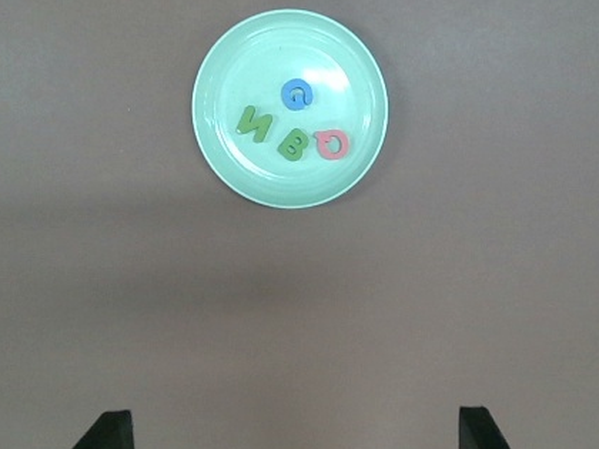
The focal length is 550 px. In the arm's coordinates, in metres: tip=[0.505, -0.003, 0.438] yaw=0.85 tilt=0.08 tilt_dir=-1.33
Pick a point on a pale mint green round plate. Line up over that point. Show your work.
Pale mint green round plate: pixel (290, 151)
Where the gripper would land: (336, 199)
Gap right in the picture ≈ -0.048 m
Gap up in the picture ≈ 0.052 m
Picture right, in the arm's axes = (cos(yaw), sin(yaw)) = (cos(0.85), sin(0.85)) = (0.660, 0.751)
Picture up, in the arm's axes = (-sin(yaw), cos(yaw)) = (-0.751, 0.660)
Move = gap right × picture right + gap up × picture up = -0.048 × (0.660, 0.751) + 0.052 × (-0.751, 0.660) = (-0.071, -0.002) m
New position = tip + move = (0.505, -0.003) + (-0.071, -0.002) = (0.434, -0.005) m
Length of the move = √((-0.071)² + (-0.002)²) = 0.071 m
Lined up to begin with (within 0.02 m)? 0.071 ≥ 0.02, so no
